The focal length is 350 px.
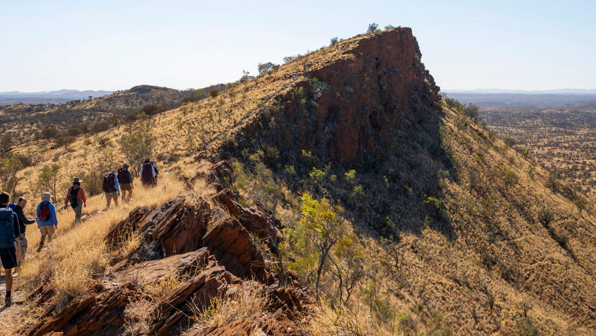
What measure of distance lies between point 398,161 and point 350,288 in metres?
23.5

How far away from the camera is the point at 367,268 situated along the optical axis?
23530mm

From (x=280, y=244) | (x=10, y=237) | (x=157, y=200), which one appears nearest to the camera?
(x=10, y=237)

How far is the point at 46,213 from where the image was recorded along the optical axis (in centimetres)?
928

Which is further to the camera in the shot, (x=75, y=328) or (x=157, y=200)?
(x=157, y=200)

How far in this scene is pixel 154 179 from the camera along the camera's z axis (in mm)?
14537

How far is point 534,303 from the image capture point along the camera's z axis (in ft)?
95.2

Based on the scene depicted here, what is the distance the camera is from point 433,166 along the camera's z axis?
4163 cm

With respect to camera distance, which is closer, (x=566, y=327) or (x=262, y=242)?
(x=262, y=242)

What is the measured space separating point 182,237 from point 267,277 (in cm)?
223

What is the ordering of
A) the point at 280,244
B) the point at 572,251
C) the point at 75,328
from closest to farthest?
1. the point at 75,328
2. the point at 280,244
3. the point at 572,251

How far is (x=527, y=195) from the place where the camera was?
144ft

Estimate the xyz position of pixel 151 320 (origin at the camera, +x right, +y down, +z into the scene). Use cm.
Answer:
(-231, 239, 521)

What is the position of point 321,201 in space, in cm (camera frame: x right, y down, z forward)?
(82, 129, 1318)

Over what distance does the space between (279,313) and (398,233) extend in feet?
90.5

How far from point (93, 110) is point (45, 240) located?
77.7 metres

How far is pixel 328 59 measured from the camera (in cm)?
4077

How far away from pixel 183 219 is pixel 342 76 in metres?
33.0

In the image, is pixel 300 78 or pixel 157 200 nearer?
pixel 157 200

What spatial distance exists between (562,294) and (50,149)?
49295 millimetres

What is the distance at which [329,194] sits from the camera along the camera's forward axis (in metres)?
30.1

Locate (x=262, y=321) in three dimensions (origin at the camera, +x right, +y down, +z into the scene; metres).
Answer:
(-0.52, 2.20, 4.88)

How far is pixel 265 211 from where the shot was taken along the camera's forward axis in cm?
1314
